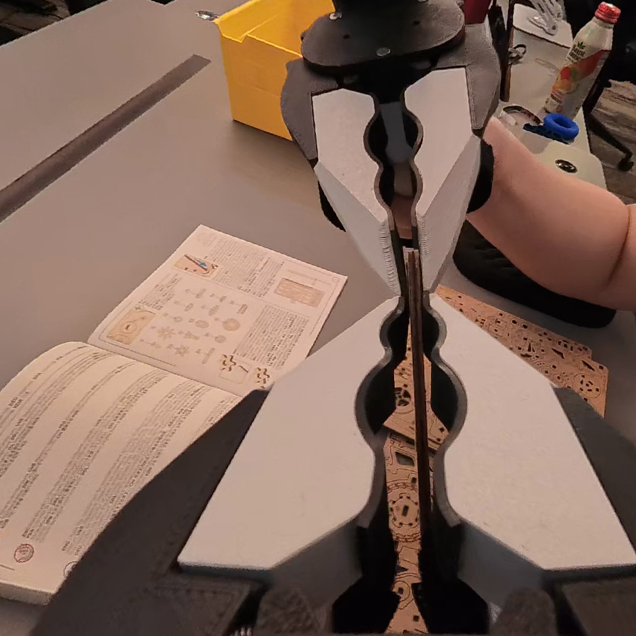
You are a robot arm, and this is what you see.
The camera sees the spot at pixel <144, 504> at a depth of 79mm.
The distance between the lens and the spot at pixel <559, 143> is 713mm.
The z-distance from the camera to the spot at pixel <8, 421> is 310mm.
The photo places the spot at pixel <173, 530> at a depth of 74mm.
Measured from the camera, the spot at pixel <207, 44> is 735mm away.
The depth of the spot at pixel <245, 124> is 605mm.
The spot at pixel <274, 83> has a depth from the camera of 545mm.
The spot at pixel <274, 83> and the spot at pixel <8, 421> sit about 409mm from each other.
